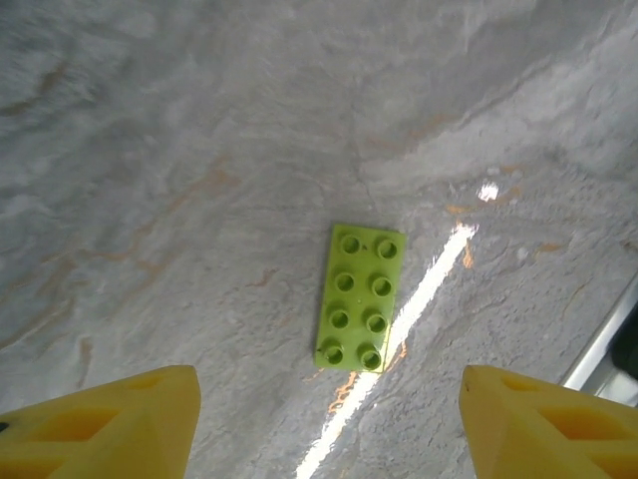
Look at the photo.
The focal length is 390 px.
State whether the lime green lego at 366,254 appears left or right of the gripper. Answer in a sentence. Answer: To bring the tool in line with the lime green lego at 366,254, nudge it right.
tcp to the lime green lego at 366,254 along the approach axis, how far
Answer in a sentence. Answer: Only counting the approach direction, the lime green lego at 366,254 is forward of the fingertip plane by 3.1 inches.
